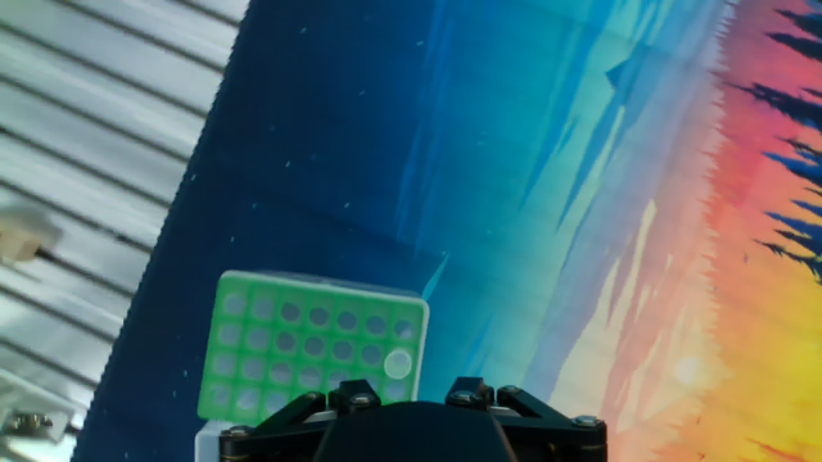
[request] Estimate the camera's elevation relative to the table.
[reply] 0.476 meters.
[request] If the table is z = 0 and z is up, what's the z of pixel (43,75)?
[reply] 0.000 meters.
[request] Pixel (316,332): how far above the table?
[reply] 0.132 meters.
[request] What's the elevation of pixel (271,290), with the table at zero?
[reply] 0.132 meters.
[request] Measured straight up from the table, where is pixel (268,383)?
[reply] 0.131 meters.
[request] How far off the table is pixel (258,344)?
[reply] 0.132 meters.
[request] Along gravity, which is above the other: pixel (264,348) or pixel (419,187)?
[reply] Pixel (264,348).
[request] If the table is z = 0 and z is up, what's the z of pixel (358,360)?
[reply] 0.132 meters.
